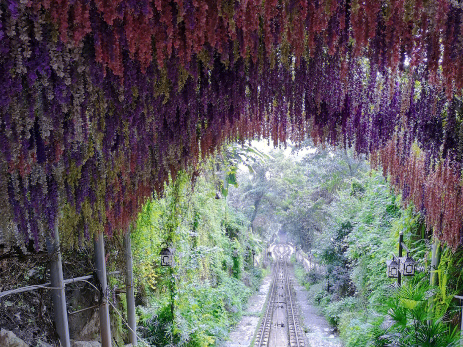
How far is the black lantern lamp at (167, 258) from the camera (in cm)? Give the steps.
Edges: (167, 247), (167, 266)
Actual span: about 34.1 cm
Span in pixels = 266 - 247 = 19 px
Focal length: about 360 px
Depth = focal length * actual span / span in pixels = 360 * 34.1 / 19 = 646.1 cm
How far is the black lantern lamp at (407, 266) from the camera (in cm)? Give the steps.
Edges: (407, 255), (407, 276)
Actual span: about 31.8 cm
Span in pixels = 276 - 255 = 21 px
Depth = focal length * actual span / span in pixels = 360 * 31.8 / 21 = 545.1 cm
